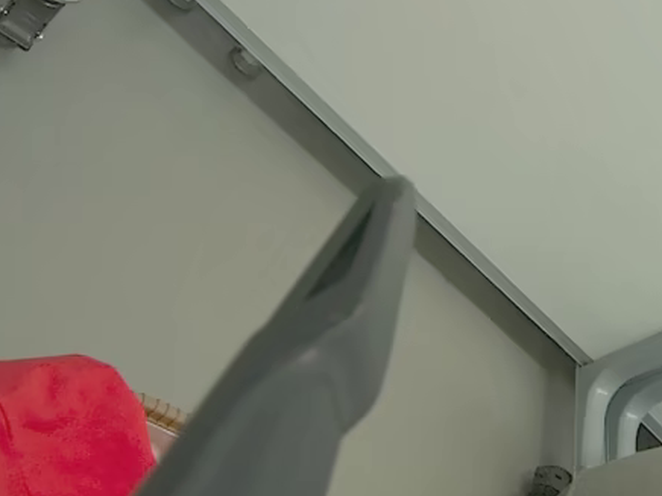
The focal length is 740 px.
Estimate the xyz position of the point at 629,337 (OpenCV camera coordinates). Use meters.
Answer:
(0.398, 0.123, 0.940)

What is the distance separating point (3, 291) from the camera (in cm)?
63.0

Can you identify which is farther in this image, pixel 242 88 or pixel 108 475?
pixel 242 88

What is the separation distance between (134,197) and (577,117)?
0.444 metres

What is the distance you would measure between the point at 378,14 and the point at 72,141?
305 mm

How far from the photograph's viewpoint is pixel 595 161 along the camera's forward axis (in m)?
0.784

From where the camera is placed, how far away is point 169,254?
29.17 inches

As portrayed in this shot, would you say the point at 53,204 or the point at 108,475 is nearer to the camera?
the point at 108,475

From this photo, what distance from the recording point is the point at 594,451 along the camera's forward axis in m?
0.926

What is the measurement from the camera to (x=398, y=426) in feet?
2.704

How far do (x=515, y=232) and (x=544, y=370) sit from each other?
0.289m

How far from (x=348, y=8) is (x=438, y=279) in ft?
1.271

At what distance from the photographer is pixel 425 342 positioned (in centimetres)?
92.0

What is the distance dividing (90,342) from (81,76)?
263mm

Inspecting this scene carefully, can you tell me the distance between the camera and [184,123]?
0.825 meters

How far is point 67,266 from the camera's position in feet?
2.202

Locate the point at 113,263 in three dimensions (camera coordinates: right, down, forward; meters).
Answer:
(-0.178, 0.011, 0.699)

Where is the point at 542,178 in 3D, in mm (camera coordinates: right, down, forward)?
(240, -81, 819)

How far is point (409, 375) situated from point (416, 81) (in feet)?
1.110

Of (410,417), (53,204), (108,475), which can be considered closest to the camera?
(108,475)

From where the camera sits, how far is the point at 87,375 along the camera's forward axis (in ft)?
1.472

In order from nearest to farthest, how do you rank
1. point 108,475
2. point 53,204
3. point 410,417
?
point 108,475 → point 53,204 → point 410,417
